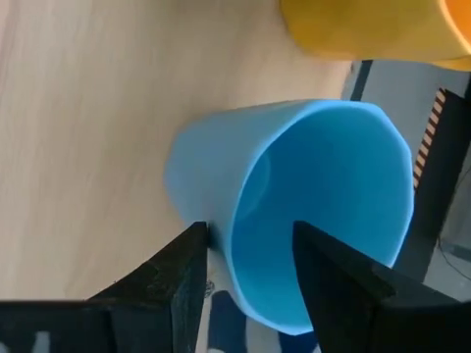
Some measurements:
[INFO] in-plane offset from the gripper's centerline to the blue mug at pixel x=279, y=163: Right 21 mm, up 0 mm
[INFO] remaining stroke from the jaw tips to the blue mug at pixel x=279, y=163: 76 mm
